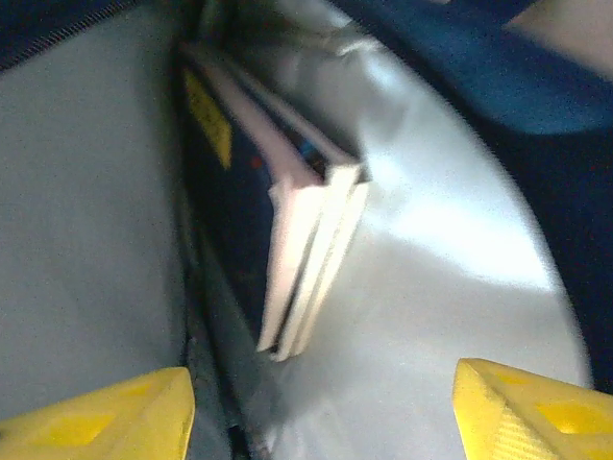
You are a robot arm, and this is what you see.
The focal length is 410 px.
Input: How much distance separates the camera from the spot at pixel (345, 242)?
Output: about 221 mm
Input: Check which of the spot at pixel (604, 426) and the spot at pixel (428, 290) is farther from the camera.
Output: the spot at pixel (428, 290)
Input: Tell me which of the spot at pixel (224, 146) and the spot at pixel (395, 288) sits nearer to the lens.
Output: the spot at pixel (395, 288)
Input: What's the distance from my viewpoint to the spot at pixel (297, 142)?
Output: about 208 mm
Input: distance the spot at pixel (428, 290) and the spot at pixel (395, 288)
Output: about 21 mm
